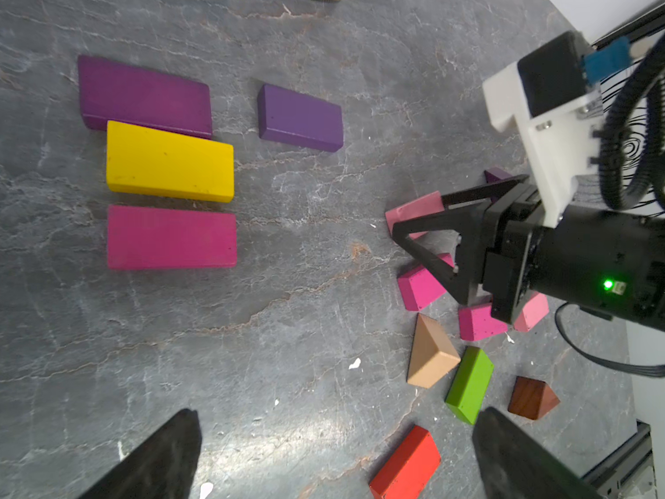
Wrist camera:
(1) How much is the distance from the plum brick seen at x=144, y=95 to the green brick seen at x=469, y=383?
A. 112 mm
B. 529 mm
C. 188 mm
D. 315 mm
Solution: D
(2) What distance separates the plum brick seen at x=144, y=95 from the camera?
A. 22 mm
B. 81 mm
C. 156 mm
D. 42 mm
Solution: C
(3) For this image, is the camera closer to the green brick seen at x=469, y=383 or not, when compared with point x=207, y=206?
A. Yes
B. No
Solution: B
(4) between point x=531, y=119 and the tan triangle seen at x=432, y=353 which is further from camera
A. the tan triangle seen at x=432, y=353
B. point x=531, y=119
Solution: A
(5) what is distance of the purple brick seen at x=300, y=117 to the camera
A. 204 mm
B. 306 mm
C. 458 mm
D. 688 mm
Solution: A
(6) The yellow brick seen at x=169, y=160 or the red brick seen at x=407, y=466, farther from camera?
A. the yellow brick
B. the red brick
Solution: B
